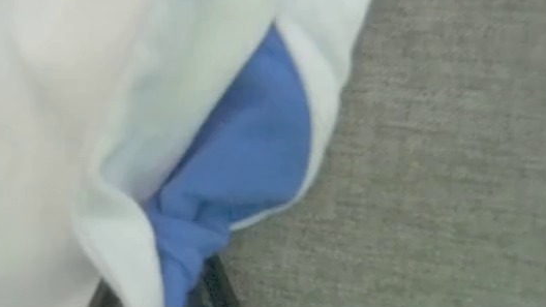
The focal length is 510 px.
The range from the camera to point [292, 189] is 9.3 cm.
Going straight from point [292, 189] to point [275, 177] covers 0.4 cm.
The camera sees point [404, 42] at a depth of 10.4 cm.
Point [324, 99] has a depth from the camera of 9.8 cm.
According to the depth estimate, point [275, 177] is 9.1 cm from the camera.
